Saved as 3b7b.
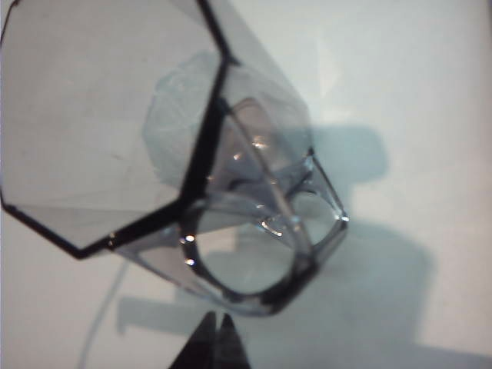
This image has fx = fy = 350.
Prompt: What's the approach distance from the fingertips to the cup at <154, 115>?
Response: 14.1 centimetres.

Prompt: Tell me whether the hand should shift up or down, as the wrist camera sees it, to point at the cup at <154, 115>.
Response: Up.

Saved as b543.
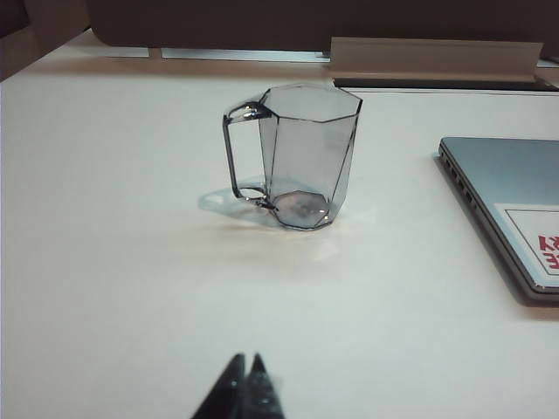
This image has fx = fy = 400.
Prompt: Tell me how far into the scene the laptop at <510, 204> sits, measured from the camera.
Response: 34.1 centimetres.

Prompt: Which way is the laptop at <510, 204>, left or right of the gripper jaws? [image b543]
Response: Right.

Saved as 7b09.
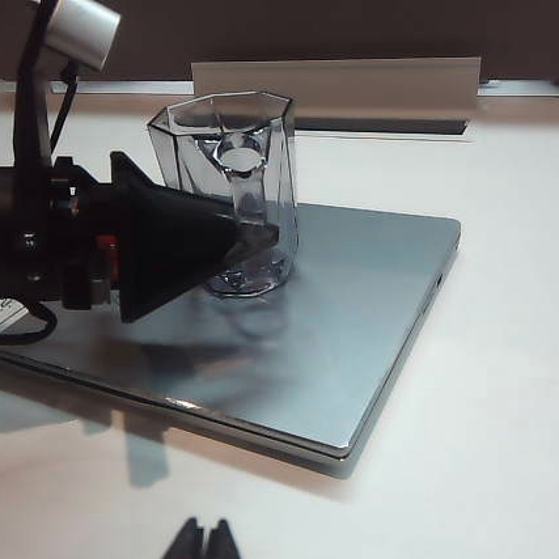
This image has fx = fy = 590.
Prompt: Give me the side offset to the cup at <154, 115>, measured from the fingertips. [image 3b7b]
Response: 5.1 centimetres left.

